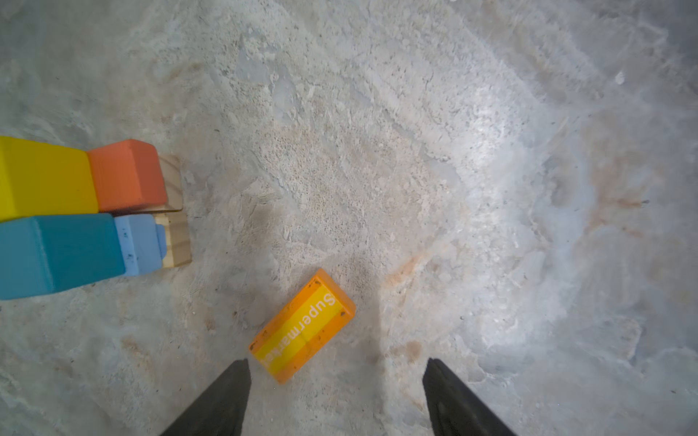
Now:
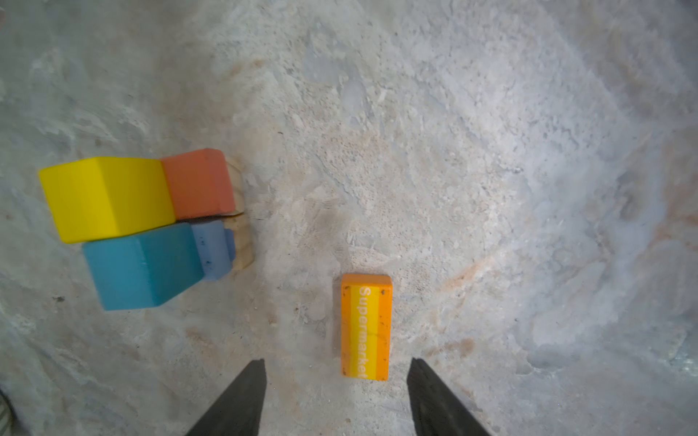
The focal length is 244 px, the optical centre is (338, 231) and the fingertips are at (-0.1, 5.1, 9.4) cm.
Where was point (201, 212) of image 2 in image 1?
[126, 202]
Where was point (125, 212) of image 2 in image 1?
[29, 193]
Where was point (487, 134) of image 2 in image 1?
[412, 125]
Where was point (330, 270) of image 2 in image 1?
[268, 269]
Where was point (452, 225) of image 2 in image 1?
[386, 216]
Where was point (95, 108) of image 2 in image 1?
[46, 113]
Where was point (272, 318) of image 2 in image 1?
[211, 323]
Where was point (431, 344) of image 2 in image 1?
[376, 348]
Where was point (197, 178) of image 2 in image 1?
[122, 168]
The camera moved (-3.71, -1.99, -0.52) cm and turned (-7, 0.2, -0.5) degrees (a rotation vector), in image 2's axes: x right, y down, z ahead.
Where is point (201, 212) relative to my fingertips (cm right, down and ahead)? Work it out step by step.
Match in image 1: (126, 202)
Lens distortion: small
With the camera's turn undone = (126, 202) rotated by (7, -0.2, 0.5) degrees = (120, 169)
Shift in x = 120 - 201 = -81 px
Pixels from centre = 120 - 338 = -218 px
Depth = (focal length * move right - pixels from centre * move ahead) / shift = (244 * (-3.71) - (-218) * (-0.52)) / (-81) = (-905.24 - 113.36) / (-81) = -1018.6 / (-81) = 12.6 cm
Right of the camera = (x - centre x) * depth / focal length = (201 - 338) * 12.6 / 244 = -7.1 cm
Down from the camera = (y - centre y) * depth / focal length = (212 - 231) * 12.6 / 244 = -1.0 cm
Offset = (right, down, depth) - fingertips = (-7.1, -1.0, 12.6) - (-0.1, 5.1, 9.4) = (-7.0, -6.1, 3.2) cm
Would closing now pinch that exact spot? no
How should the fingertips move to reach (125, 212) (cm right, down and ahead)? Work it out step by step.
Match in image 1: (29, 193)
Lens distortion: small
With the camera's turn undone = (29, 193) rotated by (7, -0.2, 0.5) degrees = (19, 159)
Shift in x = 19 - 125 = -106 px
Pixels from centre = 19 - 338 = -319 px
Depth = (focal length * move right - pixels from centre * move ahead) / shift = (244 * (-3.71) - (-319) * (-0.52)) / (-106) = (-905.24 - 165.88) / (-106) = -1071.12 / (-106) = 10.1 cm
Right of the camera = (x - centre x) * depth / focal length = (125 - 338) * 10.1 / 244 = -8.8 cm
Down from the camera = (y - centre y) * depth / focal length = (212 - 231) * 10.1 / 244 = -0.8 cm
Offset = (right, down, depth) - fingertips = (-8.8, -0.8, 10.1) - (-0.1, 5.1, 9.4) = (-8.7, -5.9, 0.7) cm
Would closing now pinch that exact spot? no
